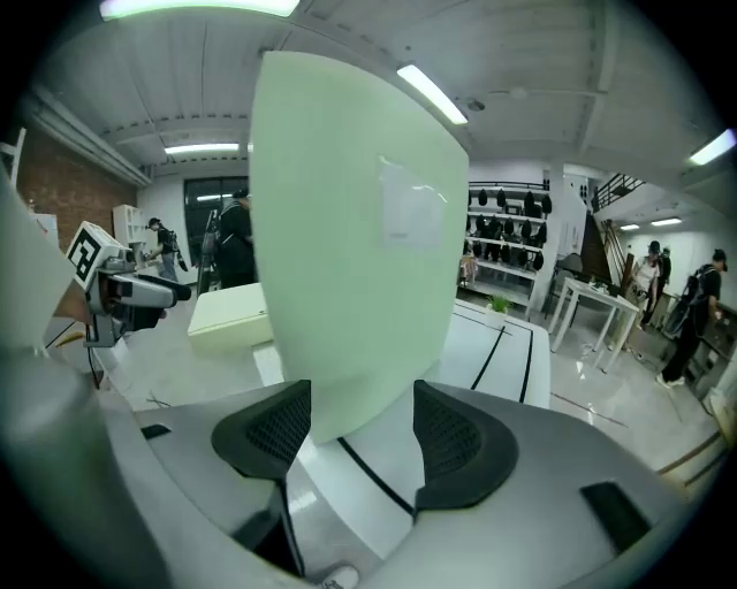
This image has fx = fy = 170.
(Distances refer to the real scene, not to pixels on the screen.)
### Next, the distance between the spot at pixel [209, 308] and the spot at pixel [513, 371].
0.65 m

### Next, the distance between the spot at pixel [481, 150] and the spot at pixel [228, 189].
5.66 m

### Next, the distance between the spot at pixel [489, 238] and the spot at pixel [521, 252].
0.54 m

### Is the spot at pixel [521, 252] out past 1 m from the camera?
Yes

